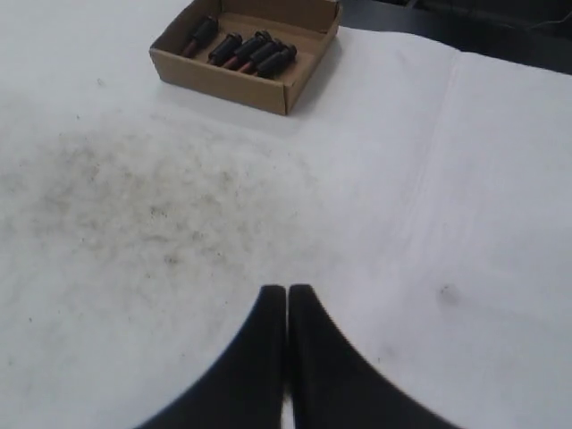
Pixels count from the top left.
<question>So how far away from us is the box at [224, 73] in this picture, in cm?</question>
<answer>42.7cm</answer>
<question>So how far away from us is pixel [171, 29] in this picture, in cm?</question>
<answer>47.3cm</answer>
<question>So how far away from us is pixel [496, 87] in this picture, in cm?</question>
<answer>45.8cm</answer>
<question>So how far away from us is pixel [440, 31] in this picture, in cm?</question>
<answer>51.5cm</answer>
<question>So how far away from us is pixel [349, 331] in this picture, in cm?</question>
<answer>31.2cm</answer>
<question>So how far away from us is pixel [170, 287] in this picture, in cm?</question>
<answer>33.6cm</answer>
